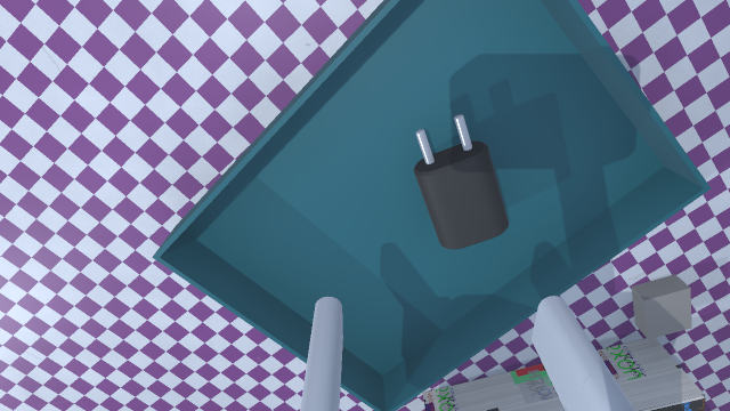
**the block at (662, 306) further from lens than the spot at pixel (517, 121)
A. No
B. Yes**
B

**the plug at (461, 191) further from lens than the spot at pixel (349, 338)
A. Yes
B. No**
B

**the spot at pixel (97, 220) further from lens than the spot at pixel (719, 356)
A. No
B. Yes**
A

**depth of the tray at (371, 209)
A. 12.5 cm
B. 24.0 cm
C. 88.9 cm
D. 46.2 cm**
B

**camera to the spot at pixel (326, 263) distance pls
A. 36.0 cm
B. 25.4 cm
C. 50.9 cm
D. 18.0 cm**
B

